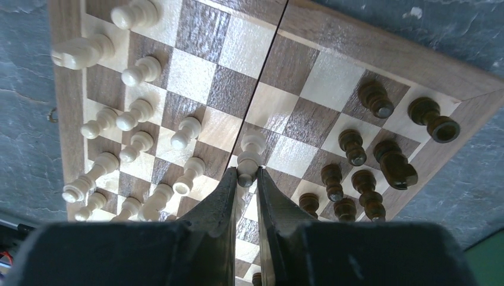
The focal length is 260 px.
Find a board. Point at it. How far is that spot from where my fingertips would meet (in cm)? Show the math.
Where the fingertips would meet: at (247, 174), depth ≈ 14.9 cm
Board: at (267, 70), depth ≈ 16.2 cm
Ahead = object depth - fingertip depth = 16.2 - 14.9 = 1.3 cm
Right of the fingertips ≈ 1.2 cm
Down from the fingertips ≈ -6.4 cm
Straight-line distance = sqrt(ahead^2 + right^2 + down^2) = sqrt(1.3^2 + 1.2^2 + (-6.4)^2) = 6.6 cm
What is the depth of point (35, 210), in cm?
31.7
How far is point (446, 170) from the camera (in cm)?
20.8
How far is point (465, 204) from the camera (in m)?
0.222
